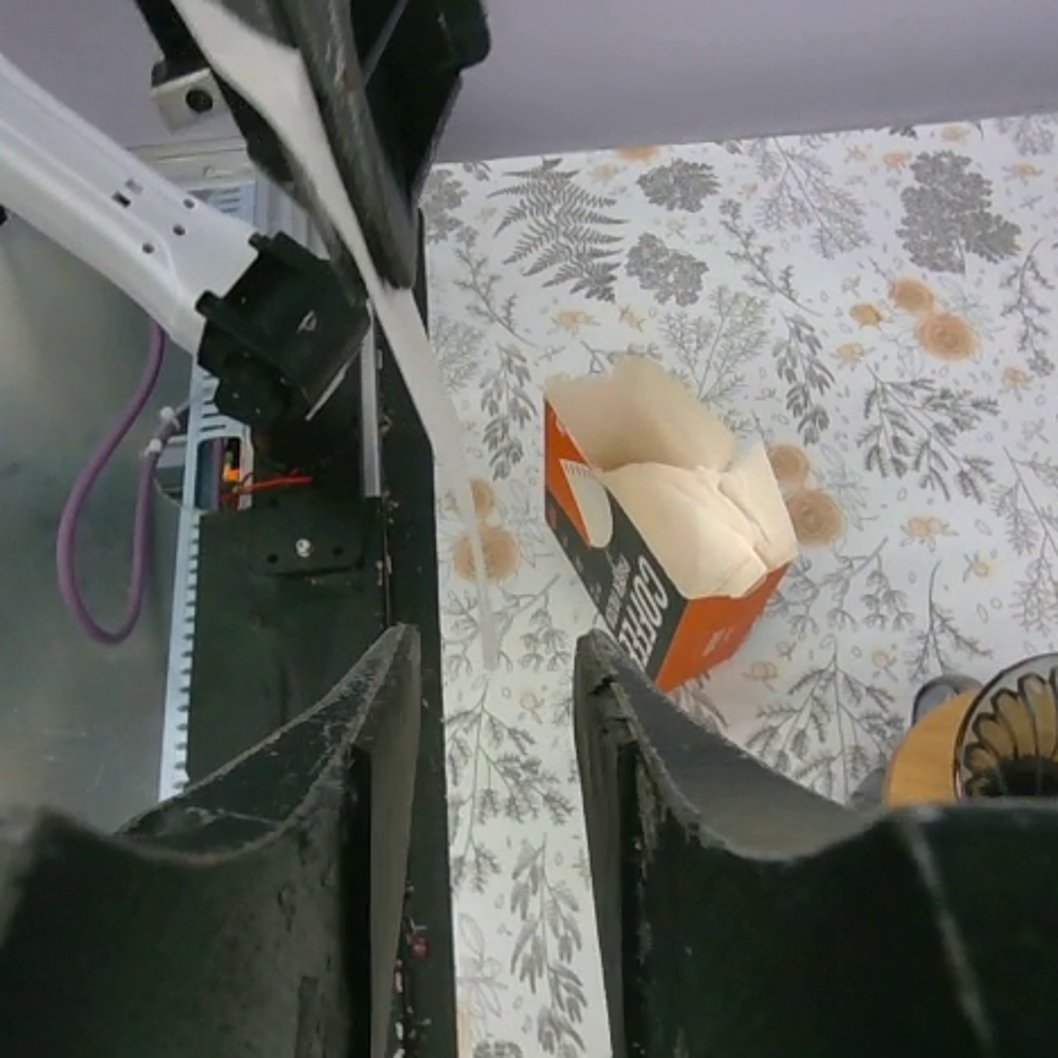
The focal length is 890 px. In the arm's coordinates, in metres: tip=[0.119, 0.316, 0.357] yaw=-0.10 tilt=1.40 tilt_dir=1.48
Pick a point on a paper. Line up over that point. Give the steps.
Paper: pixel (256, 66)
Where the gripper would land: (520, 911)
Error right in the picture ≈ -0.036 m
Error up in the picture ≈ 0.080 m
Picture right, in the arm's axes = (cos(yaw), sin(yaw)) = (cos(-0.10), sin(-0.10)) = (0.995, -0.100)
Picture up, in the arm's axes = (-sin(yaw), cos(yaw)) = (0.100, 0.995)
Move = error right × picture right + error up × picture up = -0.036 × (0.995, -0.100) + 0.080 × (0.100, 0.995) = (-0.028, 0.083) m
Target = tip + move = (0.119, 0.316) + (-0.028, 0.083) = (0.091, 0.399) m
Length of the move = √((-0.028)² + 0.083²) = 0.088 m
Lined up already (within 0.02 m)? 0.088 ≥ 0.02, so no
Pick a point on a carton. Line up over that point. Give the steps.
Carton: pixel (674, 530)
Where the gripper would land: (520, 911)
Error right in the picture ≈ 0.080 m
Error up in the picture ≈ 0.161 m
Picture right, in the arm's axes = (cos(yaw), sin(yaw)) = (cos(-0.10), sin(-0.10)) = (0.995, -0.100)
Picture up, in the arm's axes = (-sin(yaw), cos(yaw)) = (0.100, 0.995)
Move = error right × picture right + error up × picture up = 0.080 × (0.995, -0.100) + 0.161 × (0.100, 0.995) = (0.096, 0.152) m
Target = tip + move = (0.119, 0.316) + (0.096, 0.152) = (0.215, 0.468) m
Length of the move = √(0.096² + 0.152²) = 0.180 m
Lined up already (within 0.02 m)? 0.180 ≥ 0.02, so no
